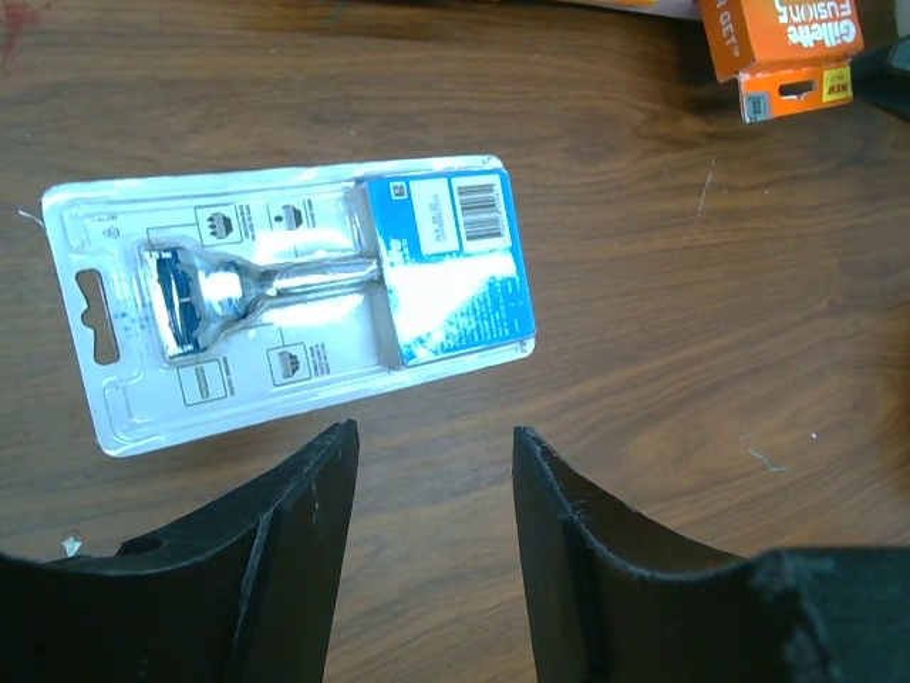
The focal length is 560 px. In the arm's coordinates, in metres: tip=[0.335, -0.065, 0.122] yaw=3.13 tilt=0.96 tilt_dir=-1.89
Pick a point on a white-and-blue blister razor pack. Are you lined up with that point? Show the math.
White-and-blue blister razor pack: at (279, 292)
Going straight down, the gripper lands at: (344, 411)
Gap right in the image ~ -0.032 m
Gap up in the image ~ 0.049 m
Image right, in the arm's axes = (cos(yaw), sin(yaw)) = (cos(3.13), sin(3.13)) = (-1.000, 0.012)
Image up, in the arm's axes = (-sin(yaw), cos(yaw)) = (-0.012, -1.000)
Move = gap right * image right + gap up * image up = -0.032 * (-1.000, 0.012) + 0.049 * (-0.012, -1.000) = (0.031, -0.049) m
Target = tip + move = (0.335, -0.065) + (0.031, -0.049) = (0.366, -0.114) m
Length of the move = sqrt(0.031**2 + (-0.049)**2) = 0.058 m
Lined up (within 0.02 m)? 0.058 >= 0.02, so no
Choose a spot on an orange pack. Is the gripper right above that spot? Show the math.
Orange pack: at (788, 50)
Going straight down, the gripper lands at: (344, 411)
Gap right in the image ~ 0.226 m
Gap up in the image ~ 0.195 m
Image right, in the arm's axes = (cos(yaw), sin(yaw)) = (cos(3.13), sin(3.13)) = (-1.000, 0.012)
Image up, in the arm's axes = (-sin(yaw), cos(yaw)) = (-0.012, -1.000)
Move = gap right * image right + gap up * image up = 0.226 * (-1.000, 0.012) + 0.195 * (-0.012, -1.000) = (-0.228, -0.192) m
Target = tip + move = (0.335, -0.065) + (-0.228, -0.192) = (0.107, -0.257) m
Length of the move = sqrt((-0.228)**2 + (-0.192)**2) = 0.298 m
Lined up (within 0.02 m)? 0.298 >= 0.02, so no
